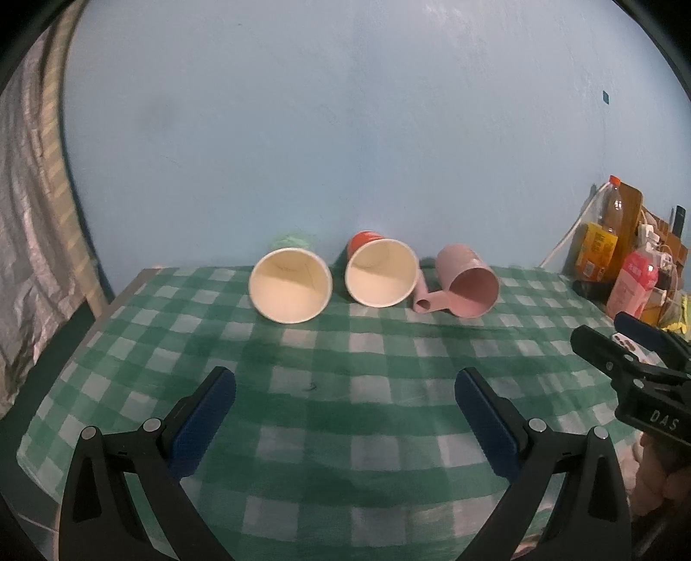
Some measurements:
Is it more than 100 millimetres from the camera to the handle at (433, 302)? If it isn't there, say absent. Yes
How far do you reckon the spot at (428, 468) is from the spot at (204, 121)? 469 millimetres
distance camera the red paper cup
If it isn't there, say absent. 374 millimetres
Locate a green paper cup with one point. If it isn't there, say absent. (290, 285)
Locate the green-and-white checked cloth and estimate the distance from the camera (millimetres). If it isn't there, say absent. (346, 432), 183 millimetres
